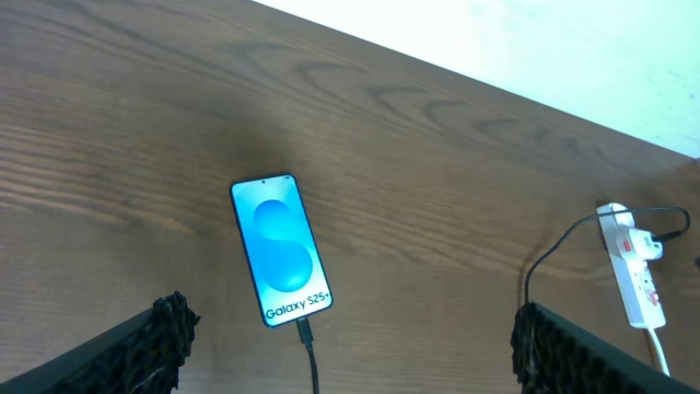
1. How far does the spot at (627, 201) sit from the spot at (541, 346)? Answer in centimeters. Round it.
Roughly 77cm in a straight line.
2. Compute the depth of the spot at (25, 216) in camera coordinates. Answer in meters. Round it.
Approximately 0.31m.
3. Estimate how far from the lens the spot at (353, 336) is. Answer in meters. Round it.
Estimated at 0.38m.
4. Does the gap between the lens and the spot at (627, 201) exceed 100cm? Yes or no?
No.
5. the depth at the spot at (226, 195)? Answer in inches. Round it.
Around 15in.
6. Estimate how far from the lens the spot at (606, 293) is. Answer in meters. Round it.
Depth: 0.56m.
